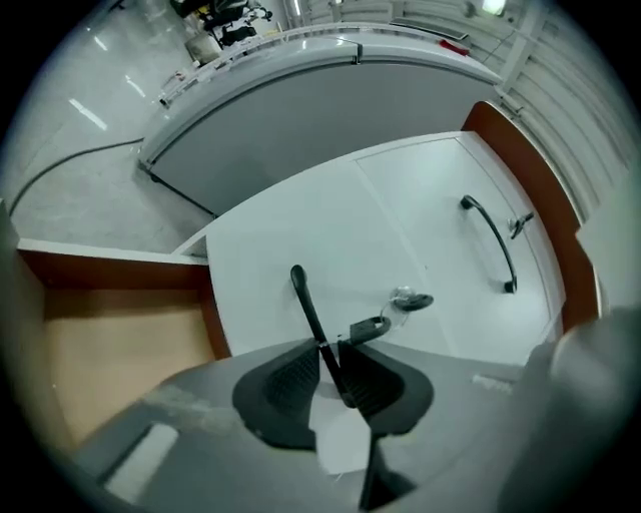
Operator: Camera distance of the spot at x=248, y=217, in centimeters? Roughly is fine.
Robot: 15 cm
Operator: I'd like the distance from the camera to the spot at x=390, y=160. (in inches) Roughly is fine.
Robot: 6 in
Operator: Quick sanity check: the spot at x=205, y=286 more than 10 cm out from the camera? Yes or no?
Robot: yes
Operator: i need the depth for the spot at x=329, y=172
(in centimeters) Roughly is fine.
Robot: 15 cm
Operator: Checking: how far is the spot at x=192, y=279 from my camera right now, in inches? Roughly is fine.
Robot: 7 in
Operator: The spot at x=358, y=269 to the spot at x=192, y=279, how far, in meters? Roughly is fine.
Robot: 0.24 m
